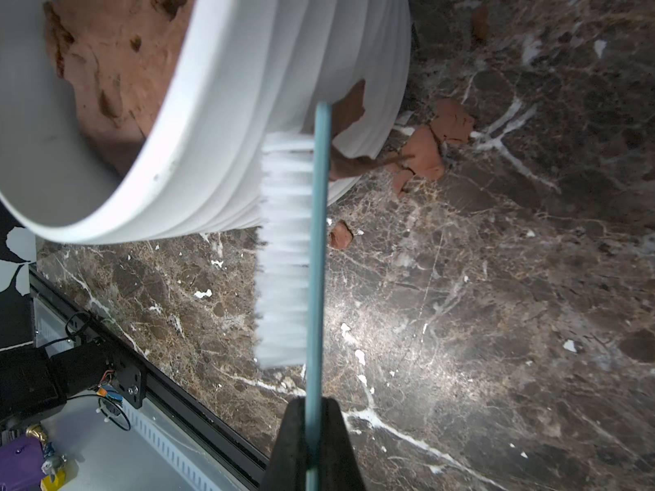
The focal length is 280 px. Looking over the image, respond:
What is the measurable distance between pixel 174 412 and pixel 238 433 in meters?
0.12

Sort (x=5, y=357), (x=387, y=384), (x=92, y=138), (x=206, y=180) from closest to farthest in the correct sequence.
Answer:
(x=206, y=180)
(x=92, y=138)
(x=387, y=384)
(x=5, y=357)

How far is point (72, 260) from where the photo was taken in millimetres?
445

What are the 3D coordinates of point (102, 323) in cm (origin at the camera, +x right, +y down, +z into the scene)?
(-36.7, 11.9, 42.1)

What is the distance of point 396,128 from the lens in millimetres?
210

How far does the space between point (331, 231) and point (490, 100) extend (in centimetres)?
13.5

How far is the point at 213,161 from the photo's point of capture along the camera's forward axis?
78 millimetres

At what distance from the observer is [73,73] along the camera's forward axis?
147 mm

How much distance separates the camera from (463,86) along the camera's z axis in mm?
191

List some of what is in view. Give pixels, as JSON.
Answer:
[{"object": "bristles", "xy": [285, 255]}]

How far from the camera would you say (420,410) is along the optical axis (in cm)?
22.3

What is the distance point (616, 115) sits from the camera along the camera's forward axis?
163 millimetres

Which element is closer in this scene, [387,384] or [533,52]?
[533,52]

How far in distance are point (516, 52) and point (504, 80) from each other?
0.01 meters

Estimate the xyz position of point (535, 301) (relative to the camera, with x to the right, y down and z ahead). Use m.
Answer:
(0.132, 0.034, 0.186)

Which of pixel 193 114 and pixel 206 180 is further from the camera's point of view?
pixel 206 180

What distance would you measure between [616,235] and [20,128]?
1.084 feet

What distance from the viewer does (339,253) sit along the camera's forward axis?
238mm
